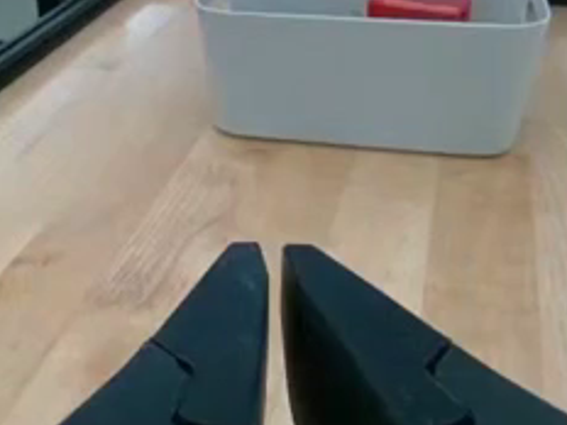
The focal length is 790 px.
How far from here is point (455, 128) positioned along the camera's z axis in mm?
454

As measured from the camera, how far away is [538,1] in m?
0.451

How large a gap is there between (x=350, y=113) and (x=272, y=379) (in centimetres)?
18.8

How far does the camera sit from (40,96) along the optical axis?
529 mm

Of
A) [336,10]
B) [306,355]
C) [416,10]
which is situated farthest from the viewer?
[336,10]

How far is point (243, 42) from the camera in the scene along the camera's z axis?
43.9 centimetres

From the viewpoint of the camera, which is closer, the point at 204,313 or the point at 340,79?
the point at 204,313

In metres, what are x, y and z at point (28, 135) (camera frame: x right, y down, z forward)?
(-0.161, -0.048, 0.481)

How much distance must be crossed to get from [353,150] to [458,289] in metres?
0.131

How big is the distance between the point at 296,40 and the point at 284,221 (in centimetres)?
10.2

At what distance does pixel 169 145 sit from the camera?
0.472 metres

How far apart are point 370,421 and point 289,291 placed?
0.088ft

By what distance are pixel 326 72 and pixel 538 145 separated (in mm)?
136

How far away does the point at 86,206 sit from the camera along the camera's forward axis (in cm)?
41.7

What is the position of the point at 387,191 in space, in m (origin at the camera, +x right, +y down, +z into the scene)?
(0.054, -0.012, 0.435)

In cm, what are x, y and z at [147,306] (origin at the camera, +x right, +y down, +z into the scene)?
(-6.1, 4.1, 35.3)

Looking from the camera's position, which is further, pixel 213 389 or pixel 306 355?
pixel 306 355

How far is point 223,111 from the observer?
1.548ft

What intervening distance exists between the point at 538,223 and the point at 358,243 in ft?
0.306

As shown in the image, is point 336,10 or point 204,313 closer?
point 204,313

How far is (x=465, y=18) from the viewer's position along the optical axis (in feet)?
1.602

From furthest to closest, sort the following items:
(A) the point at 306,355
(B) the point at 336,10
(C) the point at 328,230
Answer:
(B) the point at 336,10 → (C) the point at 328,230 → (A) the point at 306,355

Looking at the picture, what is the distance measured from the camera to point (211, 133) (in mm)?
488
